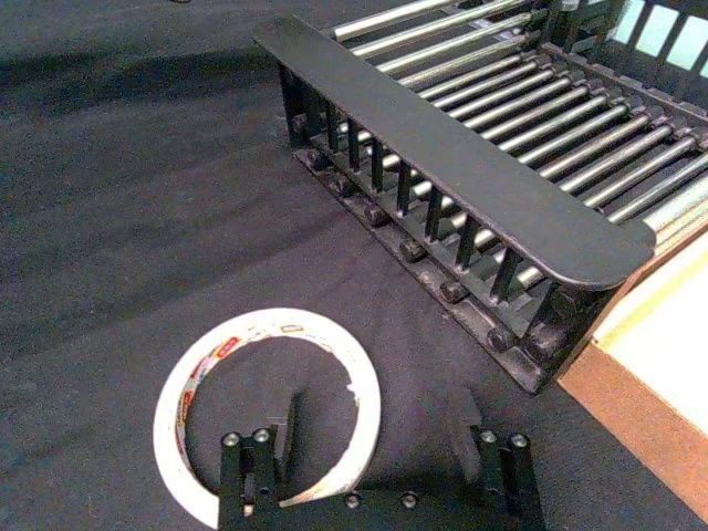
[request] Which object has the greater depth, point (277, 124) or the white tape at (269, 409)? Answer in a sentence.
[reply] I'd go with point (277, 124).
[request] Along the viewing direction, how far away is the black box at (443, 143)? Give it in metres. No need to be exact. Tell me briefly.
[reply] 0.16 m or so.
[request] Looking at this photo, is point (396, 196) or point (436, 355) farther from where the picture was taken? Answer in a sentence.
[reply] I'd go with point (396, 196).
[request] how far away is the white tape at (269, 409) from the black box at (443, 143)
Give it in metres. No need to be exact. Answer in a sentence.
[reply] It's about 0.12 m.
